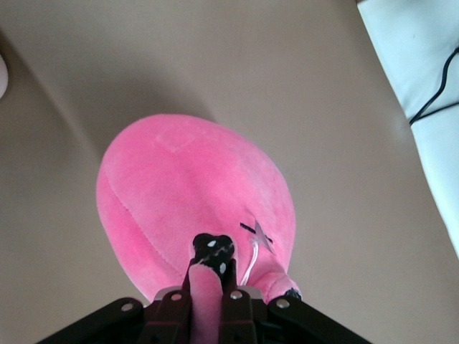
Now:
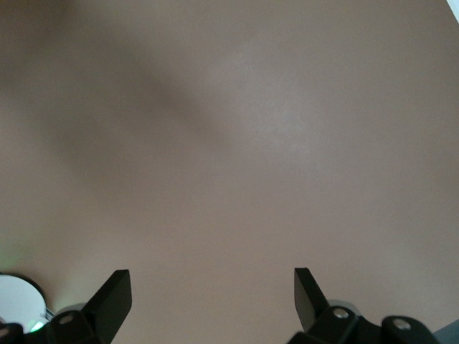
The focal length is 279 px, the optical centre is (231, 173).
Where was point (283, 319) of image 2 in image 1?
out of view
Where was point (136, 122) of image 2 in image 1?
[115, 283]
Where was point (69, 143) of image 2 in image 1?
[19, 304]
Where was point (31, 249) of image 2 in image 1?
out of view
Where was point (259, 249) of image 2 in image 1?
out of view
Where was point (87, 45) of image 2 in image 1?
[69, 197]
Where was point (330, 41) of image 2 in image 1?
[334, 219]
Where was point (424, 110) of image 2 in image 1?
[409, 285]
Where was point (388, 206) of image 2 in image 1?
out of view
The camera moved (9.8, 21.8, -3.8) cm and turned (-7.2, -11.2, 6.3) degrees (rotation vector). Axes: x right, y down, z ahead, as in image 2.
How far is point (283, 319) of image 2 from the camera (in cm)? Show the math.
Match in image 1: out of view, so can't triangulate
Estimated depth ≈ 62.8 cm
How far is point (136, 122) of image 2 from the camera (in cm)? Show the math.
Match in image 1: (115, 283)
Lens distortion: small
Without the rotation = (115, 283) rotated by (7.2, 11.2, -6.3) degrees = (188, 247)
Disparity in y = 247 - 122 = 125 px
Pixels from centre = 247 - 173 = 74 px
Depth = (focal length * move down - pixels from centre * move ahead) / disparity = (279 * 21.8 - 74 * (-3.8)) / 125 = (6082.2 - (-281.2)) / 125 = 6363.4 / 125 = 50.9 cm
